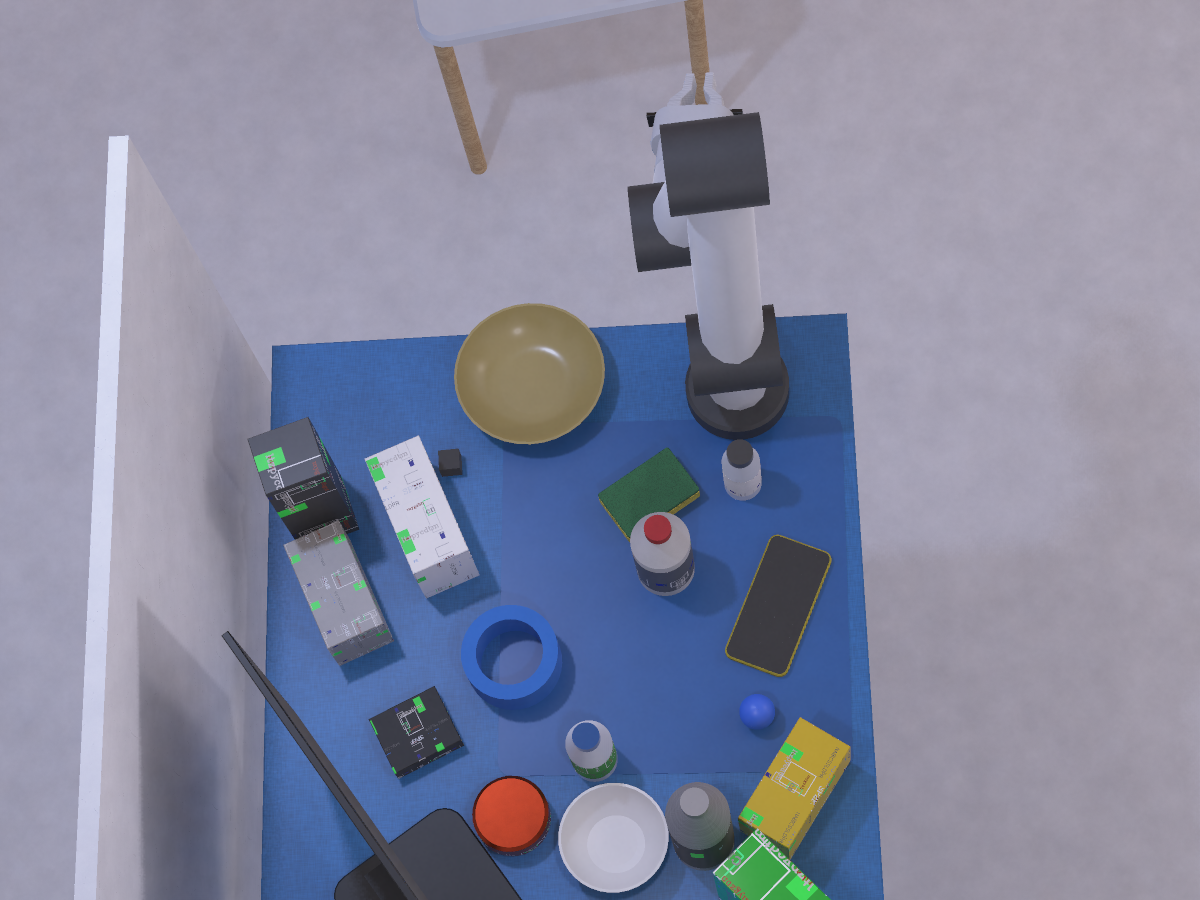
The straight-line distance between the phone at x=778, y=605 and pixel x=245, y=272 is 1.55 meters.
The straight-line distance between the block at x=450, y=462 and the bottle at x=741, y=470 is 0.35 meters.
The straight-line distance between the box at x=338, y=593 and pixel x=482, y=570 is 0.18 meters.
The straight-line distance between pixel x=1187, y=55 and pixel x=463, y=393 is 1.70 meters.
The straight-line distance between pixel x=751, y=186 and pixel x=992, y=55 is 1.77 meters.
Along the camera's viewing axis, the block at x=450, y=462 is 2.95 meters out.
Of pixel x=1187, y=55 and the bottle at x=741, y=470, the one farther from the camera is pixel x=1187, y=55.
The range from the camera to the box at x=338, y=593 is 2.85 meters.
